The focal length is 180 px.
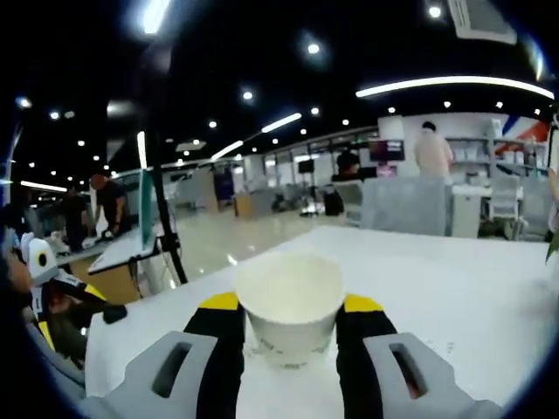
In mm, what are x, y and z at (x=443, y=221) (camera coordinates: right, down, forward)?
(686, 39, 607)

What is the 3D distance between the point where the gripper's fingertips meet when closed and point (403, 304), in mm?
351

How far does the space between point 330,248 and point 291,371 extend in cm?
65.4

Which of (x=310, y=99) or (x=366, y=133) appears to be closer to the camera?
(x=310, y=99)

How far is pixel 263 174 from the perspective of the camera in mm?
5796

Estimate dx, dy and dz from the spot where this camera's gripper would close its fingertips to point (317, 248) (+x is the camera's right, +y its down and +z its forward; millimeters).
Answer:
(108, 91, 614)

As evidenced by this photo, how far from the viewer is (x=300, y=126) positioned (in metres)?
5.517

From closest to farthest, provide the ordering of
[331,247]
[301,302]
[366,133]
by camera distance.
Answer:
[301,302]
[331,247]
[366,133]

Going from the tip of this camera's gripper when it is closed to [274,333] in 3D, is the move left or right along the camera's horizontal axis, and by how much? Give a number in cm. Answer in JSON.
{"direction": "left", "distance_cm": 1.8}

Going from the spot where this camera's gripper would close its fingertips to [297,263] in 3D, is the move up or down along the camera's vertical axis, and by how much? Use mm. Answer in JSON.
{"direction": "up", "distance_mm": 23}

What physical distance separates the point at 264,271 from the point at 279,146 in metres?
6.006

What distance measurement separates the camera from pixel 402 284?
1.296 ft

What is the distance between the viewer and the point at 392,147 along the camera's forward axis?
232.3 centimetres

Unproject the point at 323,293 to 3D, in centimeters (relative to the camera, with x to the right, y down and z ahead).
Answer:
(1.9, 4.3, 9.1)

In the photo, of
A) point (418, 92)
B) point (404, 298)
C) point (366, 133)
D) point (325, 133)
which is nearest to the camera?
point (404, 298)

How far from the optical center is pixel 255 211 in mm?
5367

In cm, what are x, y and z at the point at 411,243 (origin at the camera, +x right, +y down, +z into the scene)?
(49.3, 12.6, 61.3)

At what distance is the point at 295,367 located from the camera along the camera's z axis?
9.4cm

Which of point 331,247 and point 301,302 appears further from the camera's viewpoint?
point 331,247

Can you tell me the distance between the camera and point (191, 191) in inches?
221.75

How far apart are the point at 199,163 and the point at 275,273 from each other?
21.230 feet

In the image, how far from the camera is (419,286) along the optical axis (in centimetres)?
36.0

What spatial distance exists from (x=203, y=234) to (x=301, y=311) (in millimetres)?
4558

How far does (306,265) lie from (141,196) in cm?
52.3

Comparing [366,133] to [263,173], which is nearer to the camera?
[366,133]

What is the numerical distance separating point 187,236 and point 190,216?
1.864 meters

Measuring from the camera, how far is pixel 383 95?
10.478 ft
